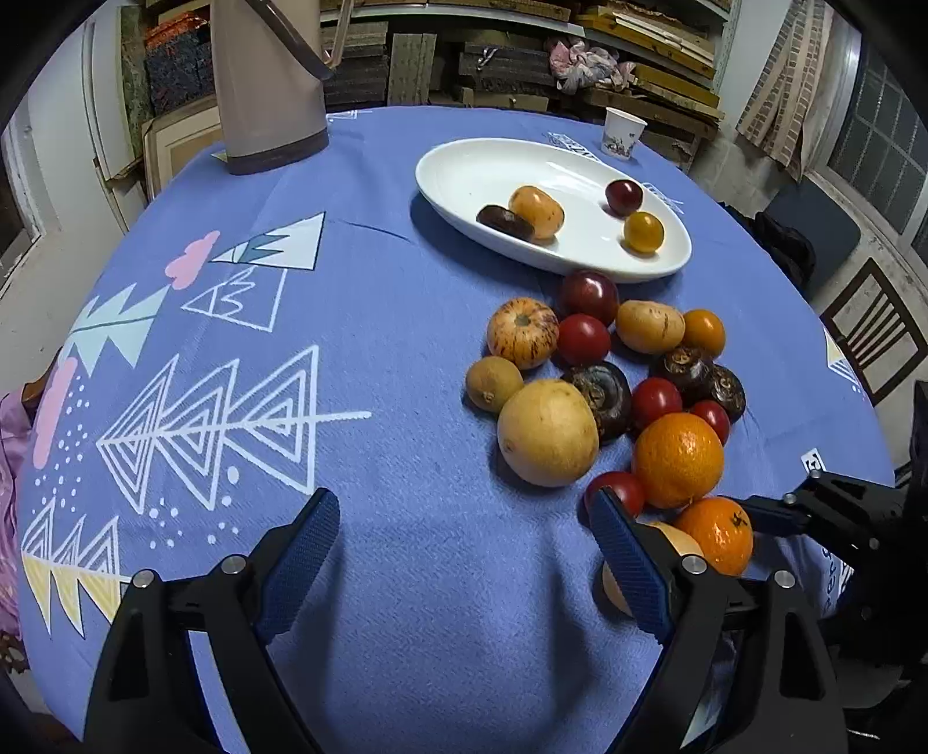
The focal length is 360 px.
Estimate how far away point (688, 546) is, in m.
0.112
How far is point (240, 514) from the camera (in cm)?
13.7
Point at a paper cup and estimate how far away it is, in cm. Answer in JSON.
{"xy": [624, 134], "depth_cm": 42.5}
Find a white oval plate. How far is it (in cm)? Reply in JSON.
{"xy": [493, 174], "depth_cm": 32.5}
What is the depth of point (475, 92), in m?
1.011
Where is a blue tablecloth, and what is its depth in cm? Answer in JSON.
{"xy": [377, 348], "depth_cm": 19.8}
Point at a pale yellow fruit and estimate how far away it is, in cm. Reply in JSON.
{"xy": [548, 432], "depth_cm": 13.3}
